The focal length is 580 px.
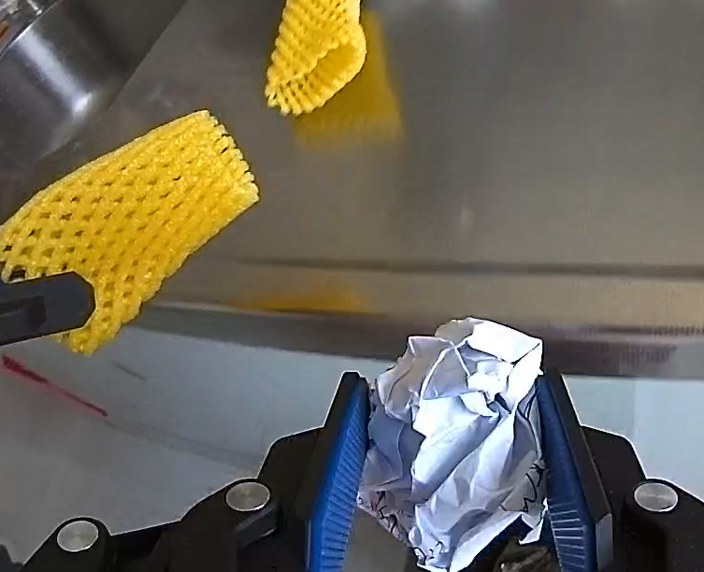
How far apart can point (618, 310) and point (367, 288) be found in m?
0.082

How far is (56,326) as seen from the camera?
172mm

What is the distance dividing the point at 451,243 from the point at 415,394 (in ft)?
0.316

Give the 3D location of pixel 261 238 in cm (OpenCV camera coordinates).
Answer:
(-3.6, -1.8, 22.8)

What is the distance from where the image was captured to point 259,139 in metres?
0.262

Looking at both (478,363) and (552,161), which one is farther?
(552,161)

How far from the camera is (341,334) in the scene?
199 mm

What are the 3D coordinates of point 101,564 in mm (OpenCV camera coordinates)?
(-36, 38, 67)

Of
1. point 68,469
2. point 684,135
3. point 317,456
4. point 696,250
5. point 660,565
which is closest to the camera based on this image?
point 660,565

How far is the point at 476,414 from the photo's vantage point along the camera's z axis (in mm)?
99

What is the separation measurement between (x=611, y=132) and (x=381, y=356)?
0.114 meters

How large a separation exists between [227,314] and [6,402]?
178.0 centimetres

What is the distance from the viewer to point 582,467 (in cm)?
8.2

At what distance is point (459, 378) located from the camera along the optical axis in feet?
0.330

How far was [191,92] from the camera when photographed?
12.45 inches

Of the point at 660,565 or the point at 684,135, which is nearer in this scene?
the point at 660,565

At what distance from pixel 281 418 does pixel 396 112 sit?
39.0 cm

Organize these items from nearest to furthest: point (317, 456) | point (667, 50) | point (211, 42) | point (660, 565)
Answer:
point (660, 565) < point (317, 456) < point (667, 50) < point (211, 42)

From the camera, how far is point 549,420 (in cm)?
9.7

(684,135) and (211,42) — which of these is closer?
(684,135)

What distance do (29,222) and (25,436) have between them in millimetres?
1625

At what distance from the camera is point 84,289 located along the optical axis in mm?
174

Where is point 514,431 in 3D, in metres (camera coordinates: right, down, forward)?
(0.029, 0.027, 0.100)
